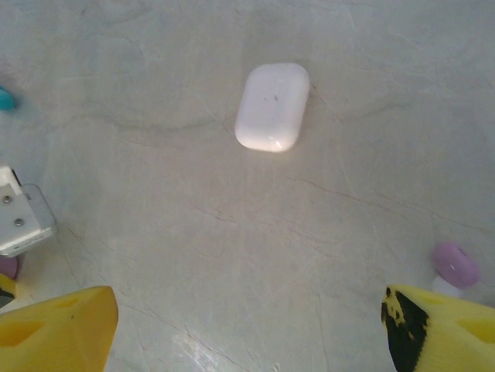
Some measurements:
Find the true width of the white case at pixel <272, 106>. 43 millimetres.
